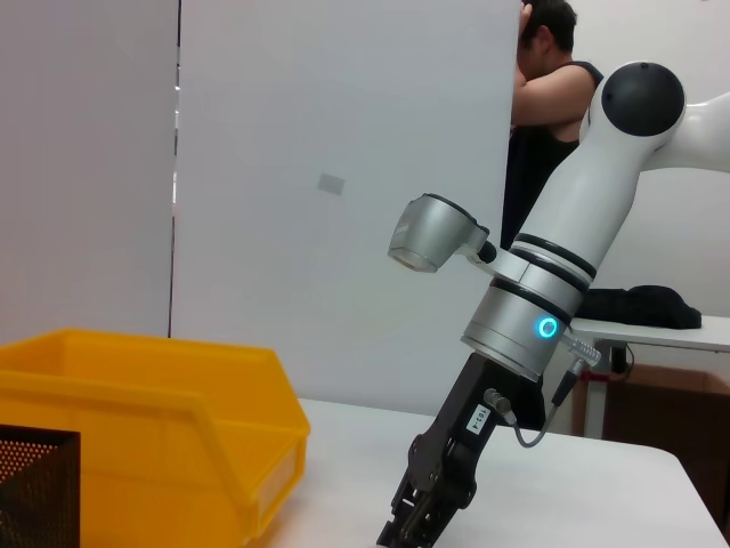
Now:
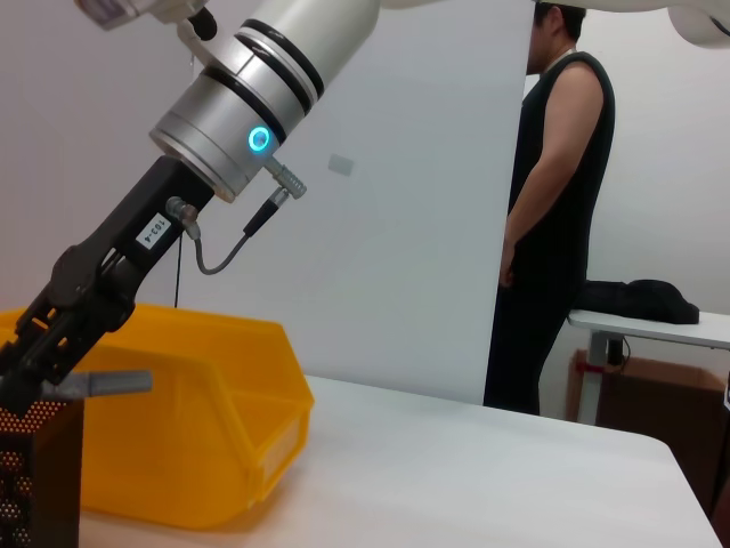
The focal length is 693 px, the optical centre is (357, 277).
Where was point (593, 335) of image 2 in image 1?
[596, 343]
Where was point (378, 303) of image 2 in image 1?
[374, 322]
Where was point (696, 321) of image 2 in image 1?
[698, 325]
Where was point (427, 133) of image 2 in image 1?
[416, 148]
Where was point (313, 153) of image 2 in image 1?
[302, 174]
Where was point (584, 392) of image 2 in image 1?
[589, 402]
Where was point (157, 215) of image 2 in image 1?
moved
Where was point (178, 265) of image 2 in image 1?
[170, 292]
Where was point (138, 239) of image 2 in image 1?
moved
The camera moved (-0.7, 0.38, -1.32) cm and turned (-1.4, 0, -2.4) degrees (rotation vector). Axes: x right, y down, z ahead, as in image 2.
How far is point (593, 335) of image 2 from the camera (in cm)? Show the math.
Same point in image 1: (596, 343)
Lens distortion: small
Corrected for the turn = (596, 343) rotated by (1.4, 0, 2.4) degrees = (593, 336)
Disparity in y = 336 - 335 = 1 px, too small to triangulate
Estimated depth: about 218.6 cm
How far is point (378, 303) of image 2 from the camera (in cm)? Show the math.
Same point in image 1: (374, 322)
Lens distortion: small
Corrected for the turn = (374, 322) rotated by (1.4, 0, 2.4) degrees = (372, 306)
Disparity in x = 372 - 378 = -6 px, too small to triangulate
Estimated depth: about 85.0 cm
